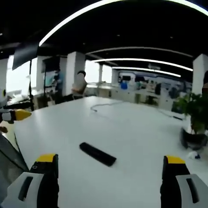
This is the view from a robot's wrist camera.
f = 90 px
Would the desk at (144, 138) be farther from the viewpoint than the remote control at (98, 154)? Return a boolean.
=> true
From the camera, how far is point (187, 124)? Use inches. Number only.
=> 20.8
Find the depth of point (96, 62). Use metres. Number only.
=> 5.371
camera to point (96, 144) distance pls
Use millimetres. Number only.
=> 348
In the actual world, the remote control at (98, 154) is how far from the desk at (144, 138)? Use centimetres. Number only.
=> 23.9
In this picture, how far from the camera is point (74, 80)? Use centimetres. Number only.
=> 369.4
